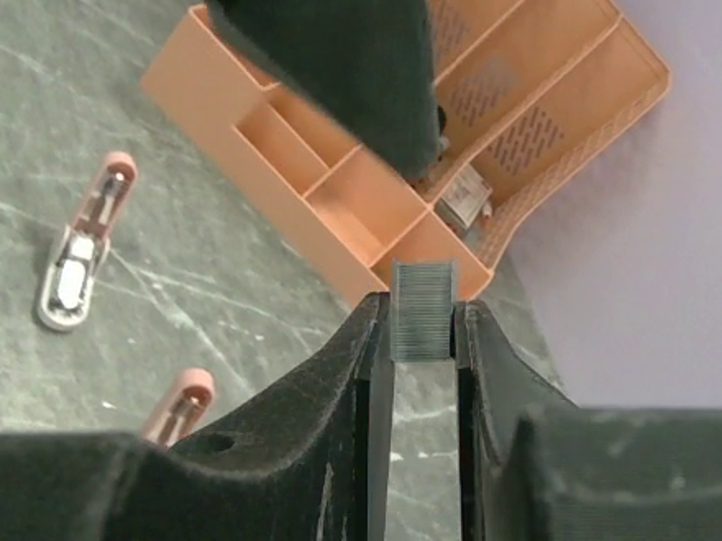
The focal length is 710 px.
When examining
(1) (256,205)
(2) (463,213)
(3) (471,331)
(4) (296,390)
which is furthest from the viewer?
(2) (463,213)

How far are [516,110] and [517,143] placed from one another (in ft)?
0.343

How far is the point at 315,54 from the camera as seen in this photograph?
192mm

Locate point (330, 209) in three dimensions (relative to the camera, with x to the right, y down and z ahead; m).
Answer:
(-0.025, -0.055, 0.639)

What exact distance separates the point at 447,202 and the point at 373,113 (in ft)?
1.847

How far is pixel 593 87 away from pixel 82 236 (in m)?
0.543

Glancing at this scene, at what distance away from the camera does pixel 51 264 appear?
1.531 ft

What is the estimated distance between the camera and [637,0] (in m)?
0.772

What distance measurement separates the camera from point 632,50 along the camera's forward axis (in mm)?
711

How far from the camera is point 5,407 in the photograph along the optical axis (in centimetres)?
41.6

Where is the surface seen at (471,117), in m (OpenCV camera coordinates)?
(0.133, -0.183, 0.832)

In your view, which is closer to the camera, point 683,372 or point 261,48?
point 261,48

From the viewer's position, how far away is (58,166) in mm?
519

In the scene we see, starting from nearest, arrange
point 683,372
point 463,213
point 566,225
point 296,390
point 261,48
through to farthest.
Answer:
1. point 296,390
2. point 261,48
3. point 683,372
4. point 463,213
5. point 566,225

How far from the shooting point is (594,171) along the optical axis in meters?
0.787

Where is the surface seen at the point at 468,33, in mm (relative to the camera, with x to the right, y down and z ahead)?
(121, -266, 777)

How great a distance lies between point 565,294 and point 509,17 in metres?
0.313

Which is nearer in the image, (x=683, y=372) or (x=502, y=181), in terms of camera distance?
(x=683, y=372)

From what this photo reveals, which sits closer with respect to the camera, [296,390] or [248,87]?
[296,390]

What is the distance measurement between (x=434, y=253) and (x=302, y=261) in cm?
11.6

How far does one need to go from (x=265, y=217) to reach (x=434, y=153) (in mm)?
443

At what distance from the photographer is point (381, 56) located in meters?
0.191

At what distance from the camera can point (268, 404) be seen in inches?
3.64
